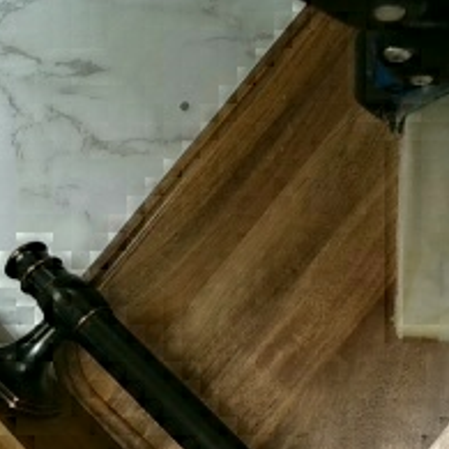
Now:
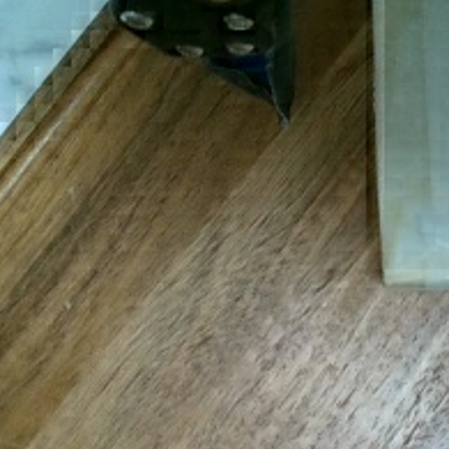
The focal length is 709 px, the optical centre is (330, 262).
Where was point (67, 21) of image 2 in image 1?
[275, 25]
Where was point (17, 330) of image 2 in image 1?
[256, 162]
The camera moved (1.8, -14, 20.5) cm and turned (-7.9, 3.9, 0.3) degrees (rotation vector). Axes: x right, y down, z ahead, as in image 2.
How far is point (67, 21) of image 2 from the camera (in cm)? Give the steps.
In image 1: (275, 25)
Lens distortion: small
Corrected for the turn = (275, 25) rotated by (7.9, -3.9, -0.3) degrees = (220, -92)
Parallax in x = 220 - 67 = 153 px
Pixels from centre = 220 - 330 = -110 px
Depth = (focal length × move right - pixels from centre × move ahead) / parallax = (709 × 1.8 - (-110) × 20.5) / 153 = (1276.2 - (-2255)) / 153 = 3531.2 / 153 = 23.1 cm
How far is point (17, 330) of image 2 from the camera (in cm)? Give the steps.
In image 1: (256, 162)
Lens distortion: small
Corrected for the turn = (256, 162) rotated by (7.9, -3.9, -0.3) degrees = (203, 59)
Parallax in y = 59 - 330 = -271 px
Pixels from centre = 59 - 262 = -203 px
Depth = (focal length × move down - pixels from centre × move ahead) / parallax = (709 × (-14) - (-203) × 20.5) / (-271) = (-9926 - (-4161.5)) / (-271) = -5764.5 / (-271) = 21.3 cm
